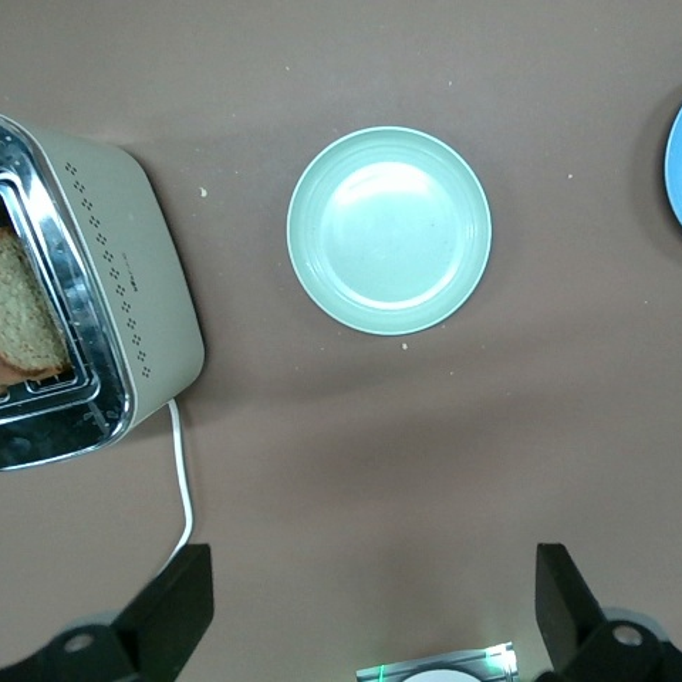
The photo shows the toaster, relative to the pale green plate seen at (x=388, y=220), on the left.
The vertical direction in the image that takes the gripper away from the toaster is down.
